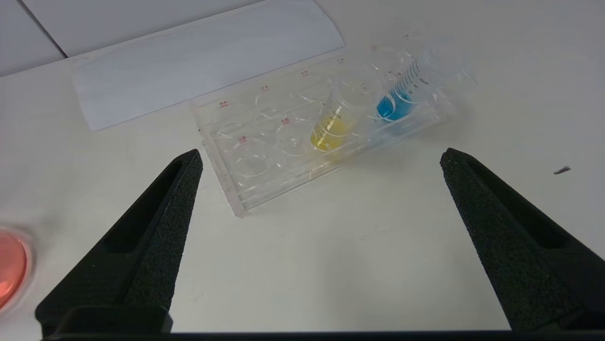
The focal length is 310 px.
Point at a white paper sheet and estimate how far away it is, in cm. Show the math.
Position in the image: (179, 64)
Edges: (79, 98), (324, 14)
Size in pixels = √((324 - 79)² + (98 - 14)²) = 259 px
True size ≈ 30.4 cm
Depth = focal length · true size / size in pixels = 310 · 30.4 / 259 = 36.4 cm
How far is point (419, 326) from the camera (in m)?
0.25
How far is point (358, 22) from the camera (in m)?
0.40
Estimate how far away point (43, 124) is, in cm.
30.5
